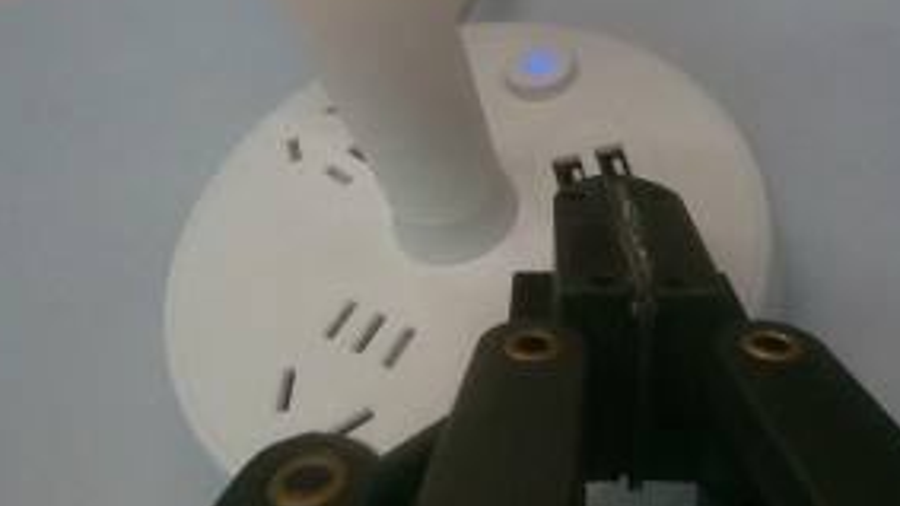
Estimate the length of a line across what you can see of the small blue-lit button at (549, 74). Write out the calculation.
Real size ≈ 1.4 cm
Edges: (507, 74), (574, 74)
Size in the image = 574 - 507 = 67 px
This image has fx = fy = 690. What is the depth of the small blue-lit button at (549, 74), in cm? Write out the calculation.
Distance = focal length · real size / size in the image = 690 · 1.4 / 67 = 14.4 cm
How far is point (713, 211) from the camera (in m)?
0.124
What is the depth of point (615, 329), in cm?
7.7
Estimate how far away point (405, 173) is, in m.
0.110
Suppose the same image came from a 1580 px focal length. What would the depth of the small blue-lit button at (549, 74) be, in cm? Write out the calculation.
Distance = focal length · real size / size in the image = 1580 · 1.4 / 67 = 33.0 cm
